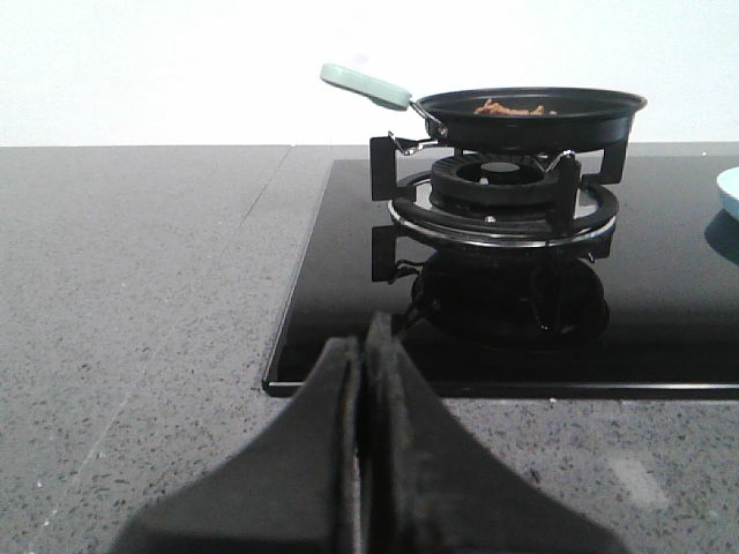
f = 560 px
**How much further away from here is the spot at (424, 232) than the spot at (542, 450)? In m, please.**
Approximately 0.193 m

**How much further away from here is the spot at (299, 240) than the spot at (97, 405)? In m, please.**
Approximately 0.174 m

**How much further away from here is the spot at (113, 74) than the spot at (92, 477)? In m, please.**
Approximately 0.476 m

**What distance separates the spot at (589, 142) from the camera? In m, please.**
Approximately 0.365 m

**What is the true 3D distance from the spot at (589, 142) to the spot at (97, 405)? In m, please.**
Approximately 0.314 m

**Compute the norm of the vector from the spot at (299, 240) to the spot at (113, 74). In m, please.**
Approximately 0.420 m

